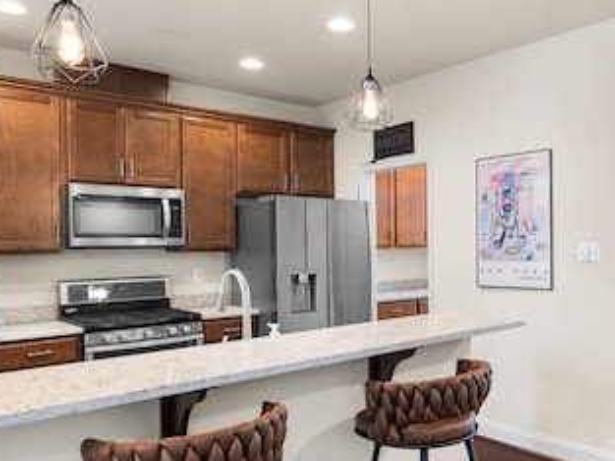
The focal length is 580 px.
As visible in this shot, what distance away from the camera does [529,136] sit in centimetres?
362

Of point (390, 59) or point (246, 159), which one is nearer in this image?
point (390, 59)

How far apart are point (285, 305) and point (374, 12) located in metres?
2.25

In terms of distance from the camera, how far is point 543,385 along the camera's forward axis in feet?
11.5

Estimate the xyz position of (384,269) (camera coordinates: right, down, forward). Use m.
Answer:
(0.82, 0.41, 5.95)

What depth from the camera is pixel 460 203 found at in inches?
162

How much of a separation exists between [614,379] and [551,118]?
1.67m

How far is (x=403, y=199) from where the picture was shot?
5819 mm

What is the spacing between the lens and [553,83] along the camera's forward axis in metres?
3.47

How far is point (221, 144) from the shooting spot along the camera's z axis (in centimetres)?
483

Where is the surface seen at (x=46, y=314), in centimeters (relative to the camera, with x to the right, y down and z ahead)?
(-173, 59, 439)

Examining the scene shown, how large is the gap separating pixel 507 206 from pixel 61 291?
313 cm

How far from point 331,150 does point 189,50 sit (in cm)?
165

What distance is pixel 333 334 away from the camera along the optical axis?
241cm

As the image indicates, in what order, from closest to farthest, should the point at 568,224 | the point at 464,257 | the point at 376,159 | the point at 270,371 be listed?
1. the point at 270,371
2. the point at 568,224
3. the point at 464,257
4. the point at 376,159

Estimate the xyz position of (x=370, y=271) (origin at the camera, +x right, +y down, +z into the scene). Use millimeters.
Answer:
(571, 363, 4991)

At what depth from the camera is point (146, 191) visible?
448 centimetres

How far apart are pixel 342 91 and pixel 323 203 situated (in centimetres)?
105

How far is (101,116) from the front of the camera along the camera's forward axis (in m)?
4.37

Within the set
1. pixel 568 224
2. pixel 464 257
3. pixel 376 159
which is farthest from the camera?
pixel 376 159

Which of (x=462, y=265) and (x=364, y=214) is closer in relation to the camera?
(x=462, y=265)

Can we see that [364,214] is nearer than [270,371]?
No

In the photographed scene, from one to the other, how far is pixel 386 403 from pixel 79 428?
92 centimetres
